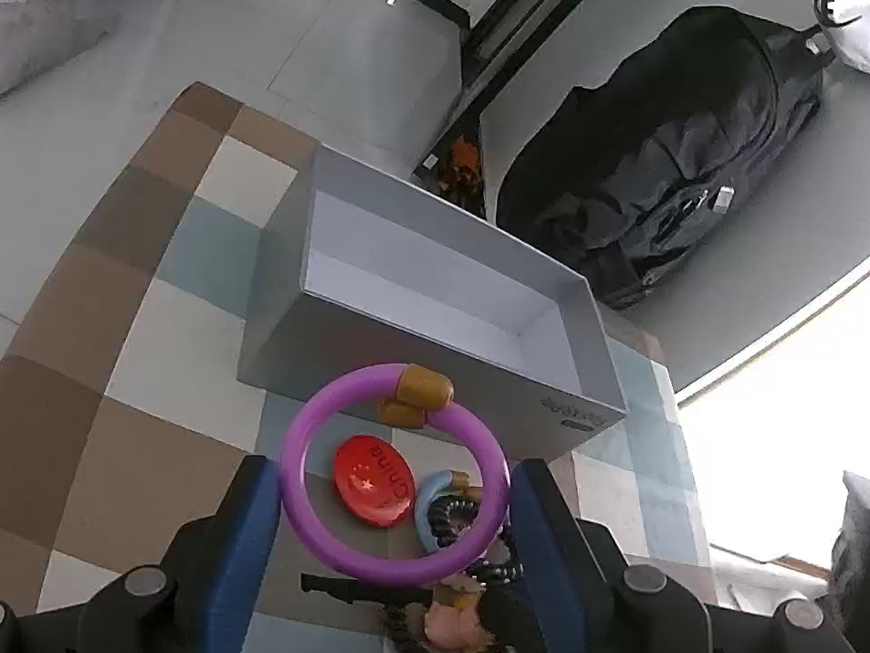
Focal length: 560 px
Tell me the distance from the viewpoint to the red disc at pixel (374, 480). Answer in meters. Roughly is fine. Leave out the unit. 0.23
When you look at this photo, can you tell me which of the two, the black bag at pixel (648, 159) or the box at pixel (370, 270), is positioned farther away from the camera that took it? black bag
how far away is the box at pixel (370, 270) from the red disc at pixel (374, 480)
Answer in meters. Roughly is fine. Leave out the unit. 0.12
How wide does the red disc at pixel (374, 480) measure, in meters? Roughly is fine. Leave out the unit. 0.04
